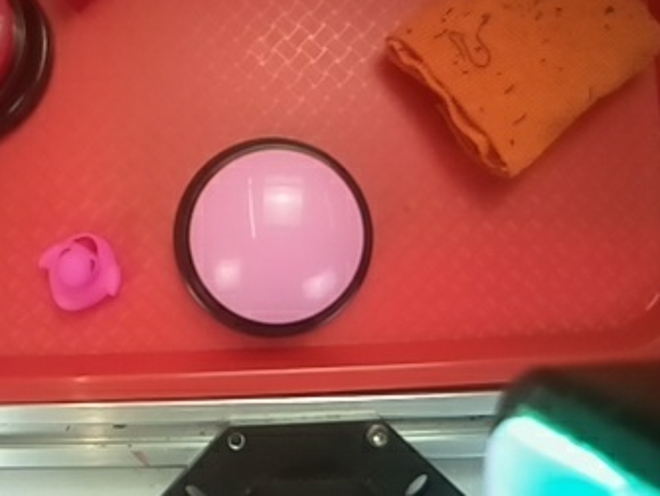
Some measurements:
closer to camera (the surface at 253,246 vs the surface at 532,182):
The surface at 253,246.
the surface at 493,303 distance from viewpoint:
0.310 m.
the surface at 48,28 range from camera:
0.283 m.
